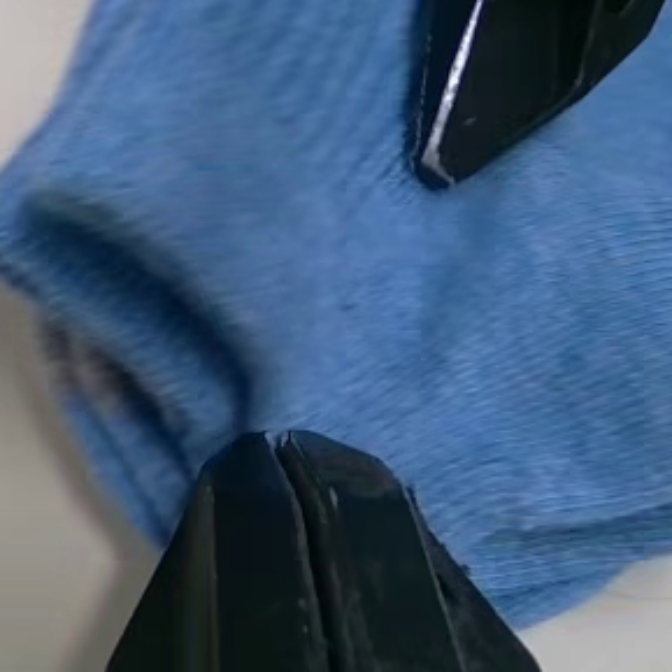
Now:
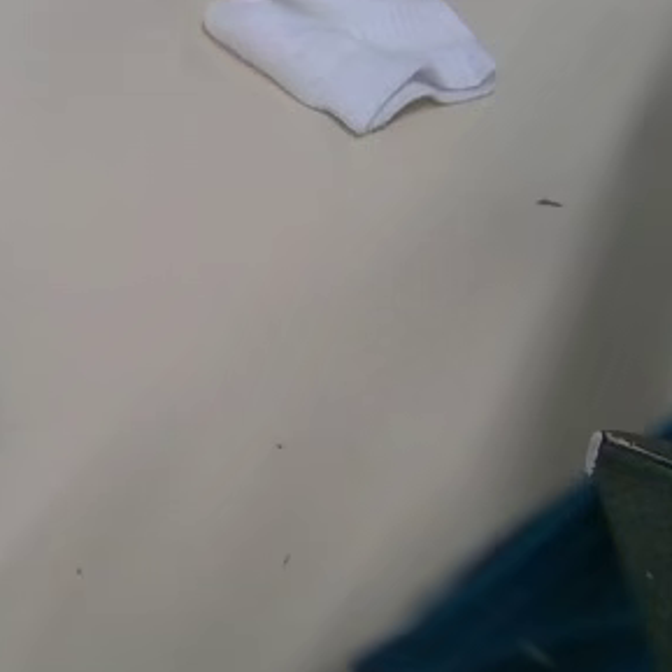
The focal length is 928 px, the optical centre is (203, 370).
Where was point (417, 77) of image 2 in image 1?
out of view
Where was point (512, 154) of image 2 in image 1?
out of view
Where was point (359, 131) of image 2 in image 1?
out of view
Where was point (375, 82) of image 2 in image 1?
out of view
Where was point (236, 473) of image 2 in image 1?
out of view
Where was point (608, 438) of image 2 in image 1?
on the gripper
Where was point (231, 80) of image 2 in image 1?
out of view
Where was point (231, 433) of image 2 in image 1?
out of view
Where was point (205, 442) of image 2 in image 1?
out of view
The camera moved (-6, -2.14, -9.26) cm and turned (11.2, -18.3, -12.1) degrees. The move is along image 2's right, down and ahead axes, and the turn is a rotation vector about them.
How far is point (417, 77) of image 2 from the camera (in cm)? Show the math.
Match in image 1: out of view, so can't triangulate
Estimated depth ≈ 30.7 cm
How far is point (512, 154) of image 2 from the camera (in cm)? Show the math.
Match in image 1: out of view, so can't triangulate
Estimated depth ≈ 29.3 cm
